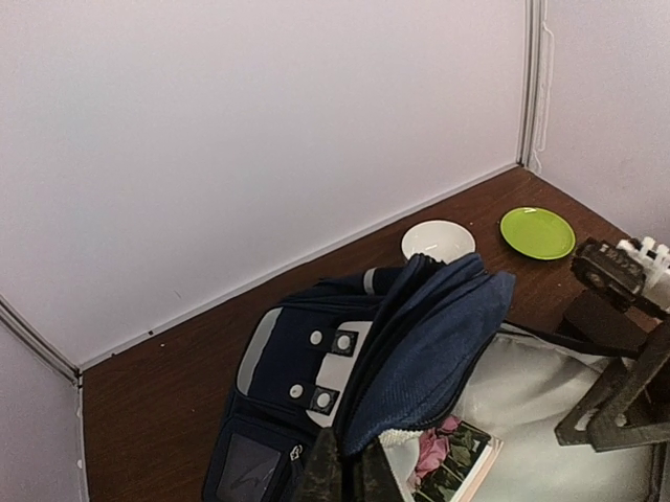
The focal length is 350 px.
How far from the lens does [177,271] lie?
0.581m

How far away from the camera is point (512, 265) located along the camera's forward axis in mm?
581

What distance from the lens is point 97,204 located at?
1.465ft

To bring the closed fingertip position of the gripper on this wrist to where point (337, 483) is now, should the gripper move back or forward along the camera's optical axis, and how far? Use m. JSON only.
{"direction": "back", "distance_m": 0.025}

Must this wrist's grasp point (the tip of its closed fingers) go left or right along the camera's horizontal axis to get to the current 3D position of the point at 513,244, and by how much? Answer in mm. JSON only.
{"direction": "right", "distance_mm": 311}

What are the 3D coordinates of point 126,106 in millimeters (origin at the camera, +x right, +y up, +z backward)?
(-303, 216, -393)

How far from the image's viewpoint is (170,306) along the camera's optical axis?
0.614 meters

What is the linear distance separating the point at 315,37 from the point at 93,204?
425mm

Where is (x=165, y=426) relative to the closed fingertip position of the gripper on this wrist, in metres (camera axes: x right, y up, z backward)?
(-0.276, -0.201, -0.364)

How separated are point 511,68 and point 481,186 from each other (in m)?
0.292

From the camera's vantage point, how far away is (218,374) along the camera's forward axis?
516 millimetres

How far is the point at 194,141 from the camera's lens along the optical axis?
47.4 centimetres

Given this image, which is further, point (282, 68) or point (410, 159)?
point (410, 159)

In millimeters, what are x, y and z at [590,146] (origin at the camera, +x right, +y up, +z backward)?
(566, 263, -642)

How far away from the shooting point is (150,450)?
1.401ft

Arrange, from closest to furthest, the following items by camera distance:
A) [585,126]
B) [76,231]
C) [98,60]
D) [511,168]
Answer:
[98,60], [76,231], [585,126], [511,168]

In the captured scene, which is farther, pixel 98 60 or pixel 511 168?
pixel 511 168

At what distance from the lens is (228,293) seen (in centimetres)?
64.8

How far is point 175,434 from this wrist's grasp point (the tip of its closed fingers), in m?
0.480

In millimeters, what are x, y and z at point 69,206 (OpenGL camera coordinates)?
(-420, 84, -423)

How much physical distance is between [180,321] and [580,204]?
0.883 m

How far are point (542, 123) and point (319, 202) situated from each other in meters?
0.605

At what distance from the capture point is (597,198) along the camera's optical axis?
688 mm

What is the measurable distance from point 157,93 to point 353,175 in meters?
0.371

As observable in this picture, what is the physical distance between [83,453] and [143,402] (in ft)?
0.527

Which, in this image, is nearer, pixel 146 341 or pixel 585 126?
pixel 146 341

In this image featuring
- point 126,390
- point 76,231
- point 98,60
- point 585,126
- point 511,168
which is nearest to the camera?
point 98,60
